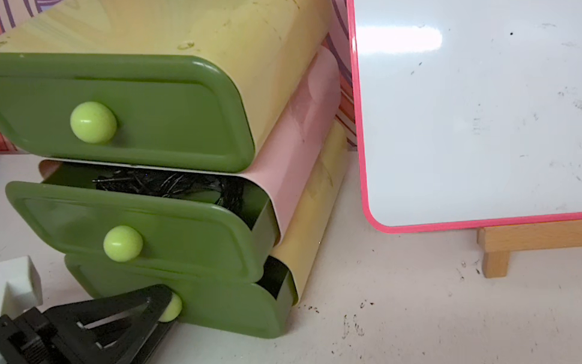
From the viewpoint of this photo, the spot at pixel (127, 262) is 325 millimetres away.
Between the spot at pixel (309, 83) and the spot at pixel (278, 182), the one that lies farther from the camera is the spot at pixel (309, 83).
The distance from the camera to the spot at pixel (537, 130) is 310 millimetres.
